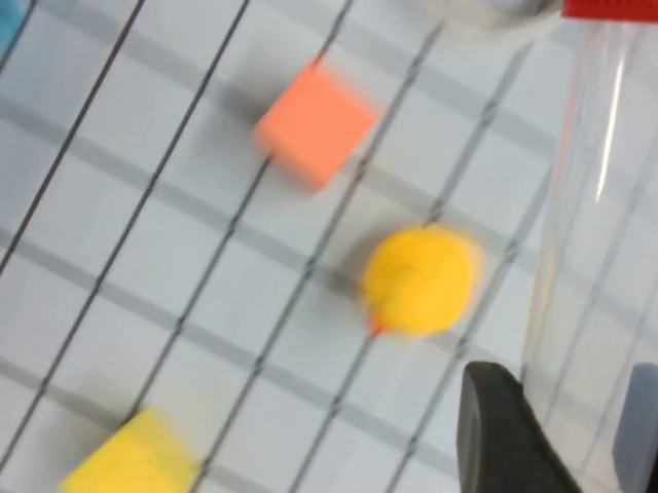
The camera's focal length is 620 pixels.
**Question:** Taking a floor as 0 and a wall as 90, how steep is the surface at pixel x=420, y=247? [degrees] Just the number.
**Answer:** 38

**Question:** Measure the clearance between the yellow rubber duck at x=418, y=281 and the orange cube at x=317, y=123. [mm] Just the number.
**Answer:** 37

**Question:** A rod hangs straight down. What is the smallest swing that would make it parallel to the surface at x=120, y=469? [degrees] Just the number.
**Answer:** 87

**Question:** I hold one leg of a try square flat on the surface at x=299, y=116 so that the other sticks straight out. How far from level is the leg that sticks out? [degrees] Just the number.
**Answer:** 84

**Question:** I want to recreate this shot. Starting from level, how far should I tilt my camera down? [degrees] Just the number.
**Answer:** 86

